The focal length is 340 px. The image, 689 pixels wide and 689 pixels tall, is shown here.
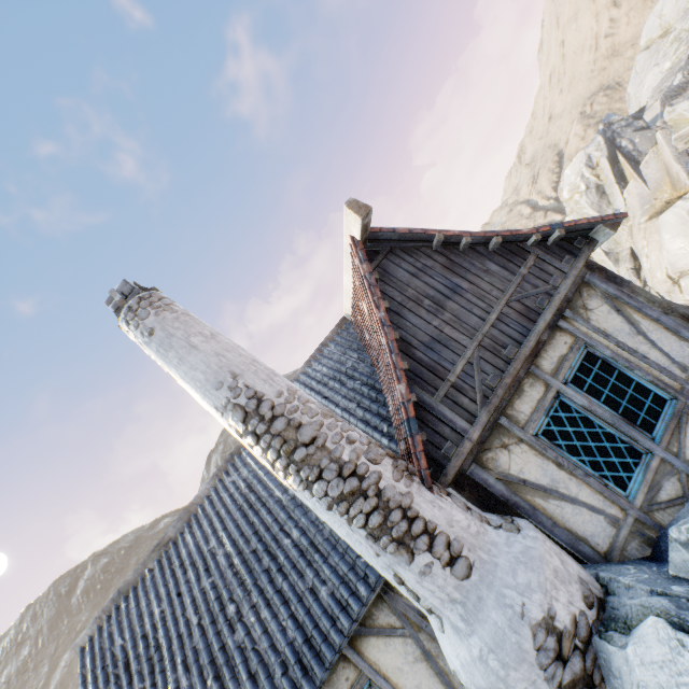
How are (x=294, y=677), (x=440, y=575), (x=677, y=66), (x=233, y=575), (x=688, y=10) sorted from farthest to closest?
1. (x=688, y=10)
2. (x=677, y=66)
3. (x=233, y=575)
4. (x=294, y=677)
5. (x=440, y=575)

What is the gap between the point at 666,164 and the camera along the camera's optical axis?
21.9 metres

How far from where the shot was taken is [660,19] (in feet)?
88.4

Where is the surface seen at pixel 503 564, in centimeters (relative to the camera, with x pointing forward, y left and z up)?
(339, -156, -217)

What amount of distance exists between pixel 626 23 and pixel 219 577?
6112 centimetres

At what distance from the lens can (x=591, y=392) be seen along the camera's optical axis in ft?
15.3

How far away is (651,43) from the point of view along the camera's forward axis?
92.5 ft

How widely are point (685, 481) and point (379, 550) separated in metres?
3.95

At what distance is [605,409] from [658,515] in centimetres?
131

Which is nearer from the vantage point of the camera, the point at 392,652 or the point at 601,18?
the point at 392,652

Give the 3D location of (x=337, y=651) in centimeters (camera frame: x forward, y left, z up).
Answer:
(391, 8, -349)

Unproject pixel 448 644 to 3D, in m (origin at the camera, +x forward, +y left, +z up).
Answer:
(3.47, -1.05, -3.02)

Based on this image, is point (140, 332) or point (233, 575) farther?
point (233, 575)

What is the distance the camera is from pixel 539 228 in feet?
16.3

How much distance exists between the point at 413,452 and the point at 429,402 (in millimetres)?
721

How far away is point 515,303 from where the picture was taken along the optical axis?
4895 mm

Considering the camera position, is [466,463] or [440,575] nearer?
[440,575]

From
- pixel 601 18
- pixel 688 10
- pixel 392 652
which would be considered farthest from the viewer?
pixel 601 18

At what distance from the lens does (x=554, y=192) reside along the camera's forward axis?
135 ft

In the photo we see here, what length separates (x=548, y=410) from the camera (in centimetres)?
457

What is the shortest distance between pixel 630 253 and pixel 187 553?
3215cm

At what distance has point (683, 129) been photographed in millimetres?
20172

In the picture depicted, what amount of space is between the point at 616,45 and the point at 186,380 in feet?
194
